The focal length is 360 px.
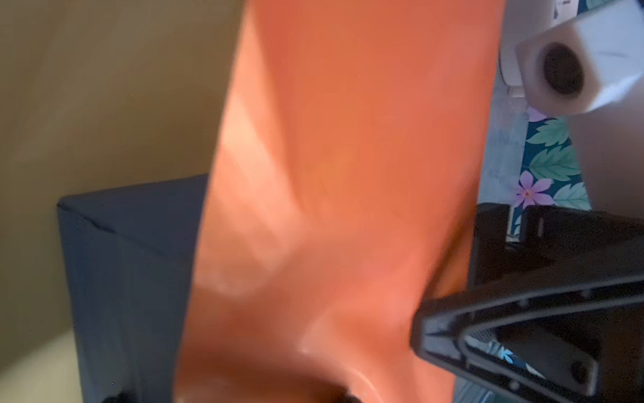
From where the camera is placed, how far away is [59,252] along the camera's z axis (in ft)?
0.310

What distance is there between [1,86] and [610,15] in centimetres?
18.0

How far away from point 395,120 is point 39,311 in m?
0.109

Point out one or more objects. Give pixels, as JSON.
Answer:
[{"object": "gift box", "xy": [129, 278]}]

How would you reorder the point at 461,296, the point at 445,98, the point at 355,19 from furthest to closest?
the point at 461,296
the point at 445,98
the point at 355,19

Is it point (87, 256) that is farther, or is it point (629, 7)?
point (629, 7)

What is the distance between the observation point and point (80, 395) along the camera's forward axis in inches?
4.16

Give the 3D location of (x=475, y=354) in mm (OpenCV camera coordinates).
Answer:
(49, 48, 136)

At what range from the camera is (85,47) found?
92 millimetres

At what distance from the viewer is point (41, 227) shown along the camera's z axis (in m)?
0.089

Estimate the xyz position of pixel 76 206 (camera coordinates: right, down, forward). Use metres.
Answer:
(-0.068, 0.001, 0.088)

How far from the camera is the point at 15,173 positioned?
0.082 metres

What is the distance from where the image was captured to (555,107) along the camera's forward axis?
0.499 ft

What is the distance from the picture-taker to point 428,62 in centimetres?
7.6

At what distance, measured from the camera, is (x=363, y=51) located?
0.064 meters

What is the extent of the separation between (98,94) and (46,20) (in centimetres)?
2.2

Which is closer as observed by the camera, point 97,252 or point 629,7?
point 97,252

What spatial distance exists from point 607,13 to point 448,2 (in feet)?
0.298
